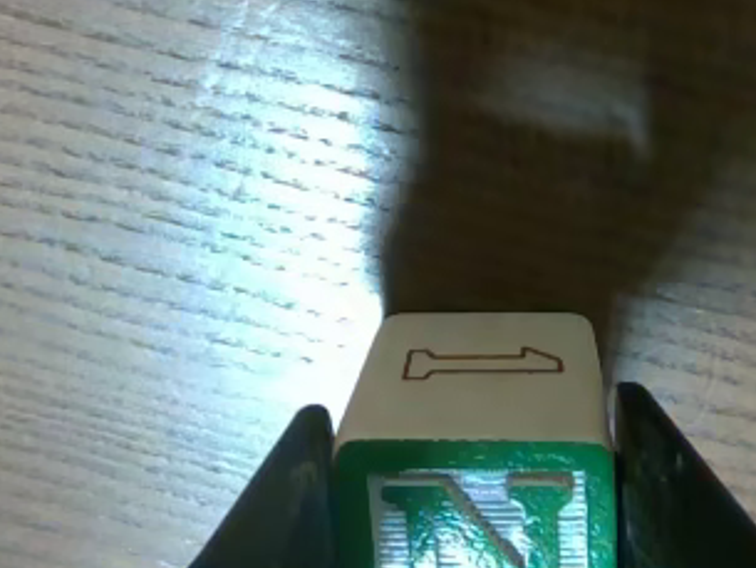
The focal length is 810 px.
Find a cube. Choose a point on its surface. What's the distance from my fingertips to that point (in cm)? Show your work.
Where the fingertips would meet: at (448, 465), depth ≈ 9.5 cm
Cube: at (472, 467), depth ≈ 8.2 cm
Ahead = object depth − fingertip depth = 8.2 − 9.5 = -1.3 cm
Right of the fingertips ≈ 0.2 cm
Down from the fingertips ≈ -0.4 cm
Straight-line distance = √(ahead² + right² + down²) = √((-1.3)² + 0.2² + (-0.4)²) = 1.4 cm
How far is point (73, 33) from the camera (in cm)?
9.9
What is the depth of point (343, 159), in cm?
10.3
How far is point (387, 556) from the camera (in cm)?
8.4
